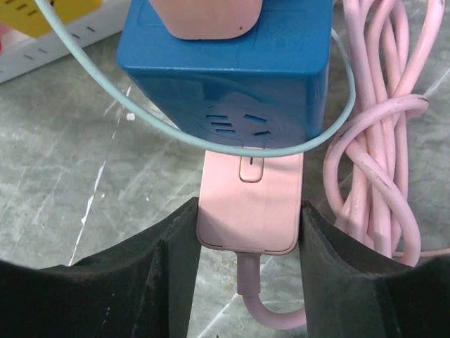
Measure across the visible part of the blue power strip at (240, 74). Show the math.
Physical size ≈ 5.4 cm
Opposite edges: (127, 74), (327, 74)
Size in the image = 327 − 127 = 200 px
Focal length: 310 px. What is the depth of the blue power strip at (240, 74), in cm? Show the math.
Distance from the camera = focal length × physical size / size in the image = 310 × 5.4 / 200 = 8.4 cm
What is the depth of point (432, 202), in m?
0.175
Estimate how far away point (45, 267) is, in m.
0.230
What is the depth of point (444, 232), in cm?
17.3
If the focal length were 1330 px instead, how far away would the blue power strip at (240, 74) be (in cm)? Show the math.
Distance from the camera = focal length × physical size / size in the image = 1330 × 5.4 / 200 = 35.9 cm
